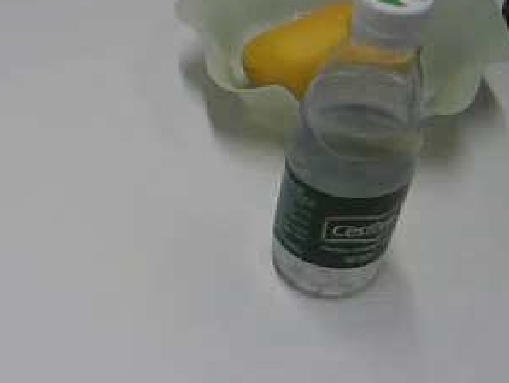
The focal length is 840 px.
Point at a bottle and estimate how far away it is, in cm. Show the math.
Pixel: (354, 149)
Edge pixels: (299, 119), (417, 148)
Size in the image = √((417 − 299)² + (148 − 119)²) = 122 px
Physical size ≈ 5.6 cm
Distance = focal length × physical size ÷ size in the image = 840 × 5.6 ÷ 122 = 38.6 cm
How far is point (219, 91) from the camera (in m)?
0.571
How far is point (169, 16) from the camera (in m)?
0.632
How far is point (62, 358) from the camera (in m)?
0.418
